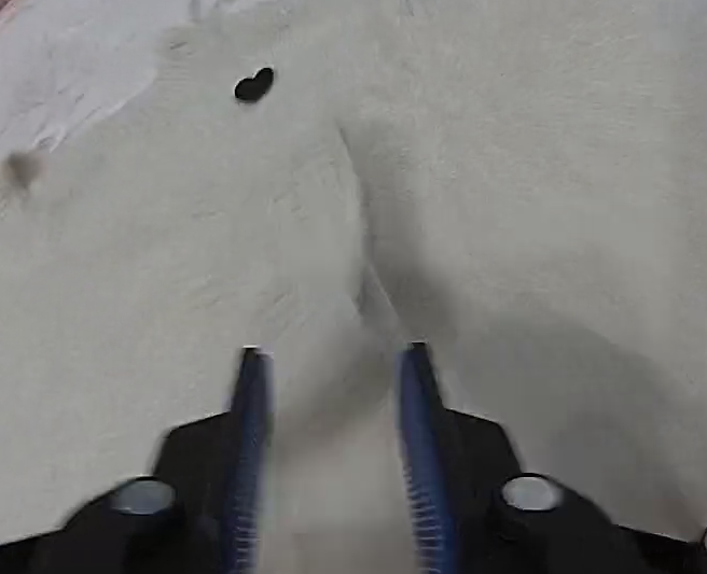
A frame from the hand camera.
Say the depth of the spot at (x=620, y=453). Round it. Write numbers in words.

fifteen centimetres

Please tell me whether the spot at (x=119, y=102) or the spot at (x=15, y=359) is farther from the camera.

the spot at (x=119, y=102)

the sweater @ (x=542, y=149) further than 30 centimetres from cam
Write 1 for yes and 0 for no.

0

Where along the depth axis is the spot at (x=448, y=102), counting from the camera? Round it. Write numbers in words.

twenty-two centimetres

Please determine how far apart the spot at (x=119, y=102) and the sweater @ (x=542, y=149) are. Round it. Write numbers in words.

twenty-five centimetres

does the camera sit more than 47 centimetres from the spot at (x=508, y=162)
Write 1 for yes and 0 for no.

0

